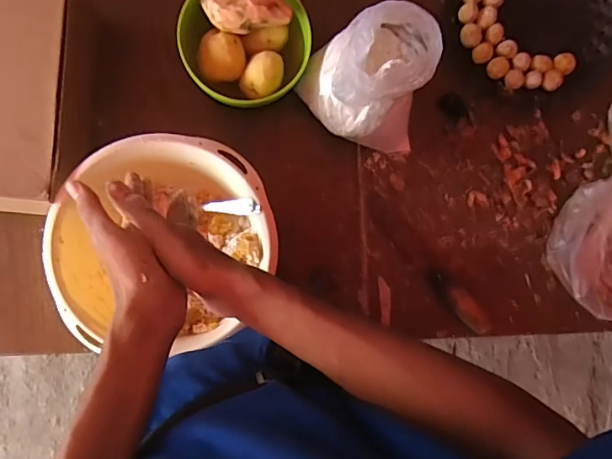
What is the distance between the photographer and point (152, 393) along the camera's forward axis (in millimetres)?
343

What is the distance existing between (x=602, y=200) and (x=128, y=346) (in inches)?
24.06

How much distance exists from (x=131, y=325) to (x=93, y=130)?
39.3 centimetres

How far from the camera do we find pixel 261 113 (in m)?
0.683

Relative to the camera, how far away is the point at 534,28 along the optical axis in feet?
2.390

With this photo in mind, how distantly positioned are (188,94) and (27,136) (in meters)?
0.222

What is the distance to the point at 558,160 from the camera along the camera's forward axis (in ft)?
2.299

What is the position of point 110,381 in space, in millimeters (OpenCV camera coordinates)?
(-137, 107, 320)

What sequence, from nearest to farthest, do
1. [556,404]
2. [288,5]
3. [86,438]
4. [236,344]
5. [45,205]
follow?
1. [86,438]
2. [236,344]
3. [45,205]
4. [288,5]
5. [556,404]

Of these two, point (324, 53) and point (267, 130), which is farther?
point (267, 130)

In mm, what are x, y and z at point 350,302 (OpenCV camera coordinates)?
(59, 100, 634)

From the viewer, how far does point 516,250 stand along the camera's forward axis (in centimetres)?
67.3

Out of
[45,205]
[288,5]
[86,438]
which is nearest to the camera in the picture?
[86,438]

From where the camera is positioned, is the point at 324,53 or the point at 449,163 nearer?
the point at 324,53

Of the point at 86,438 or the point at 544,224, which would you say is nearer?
the point at 86,438

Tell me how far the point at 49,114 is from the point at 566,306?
69.5 centimetres

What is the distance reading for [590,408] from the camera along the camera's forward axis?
4.683ft

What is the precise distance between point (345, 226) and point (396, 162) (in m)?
0.111

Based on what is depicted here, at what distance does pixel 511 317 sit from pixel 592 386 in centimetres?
105.3

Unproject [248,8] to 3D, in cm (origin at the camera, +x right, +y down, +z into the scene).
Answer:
(-6.4, -23.9, 56.9)

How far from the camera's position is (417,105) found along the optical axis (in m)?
0.706

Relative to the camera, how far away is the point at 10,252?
1.912ft

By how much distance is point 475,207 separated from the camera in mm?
679
